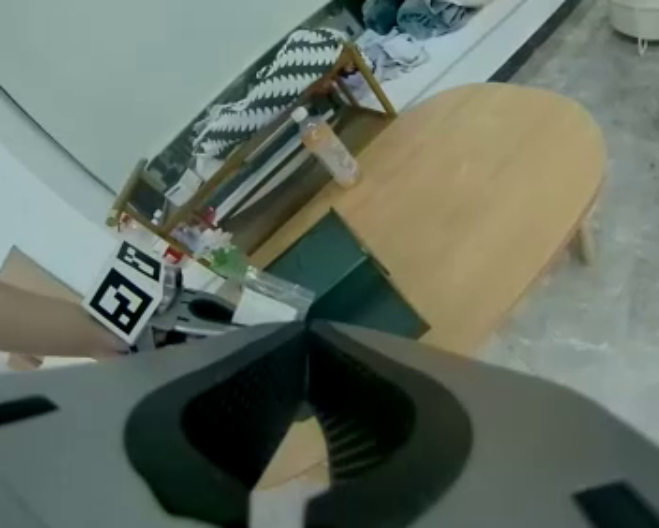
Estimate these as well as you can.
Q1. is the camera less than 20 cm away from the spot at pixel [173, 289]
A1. No.

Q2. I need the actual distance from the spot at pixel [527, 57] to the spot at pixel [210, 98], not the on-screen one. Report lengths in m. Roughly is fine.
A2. 1.52 m or so.

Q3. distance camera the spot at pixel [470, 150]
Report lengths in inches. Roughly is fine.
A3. Roughly 19 in from the viewpoint.

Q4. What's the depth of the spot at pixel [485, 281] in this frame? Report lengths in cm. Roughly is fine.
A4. Roughly 38 cm from the viewpoint.

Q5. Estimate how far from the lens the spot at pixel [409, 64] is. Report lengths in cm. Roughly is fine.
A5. About 87 cm.

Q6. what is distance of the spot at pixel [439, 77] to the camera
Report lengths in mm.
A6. Roughly 940 mm.

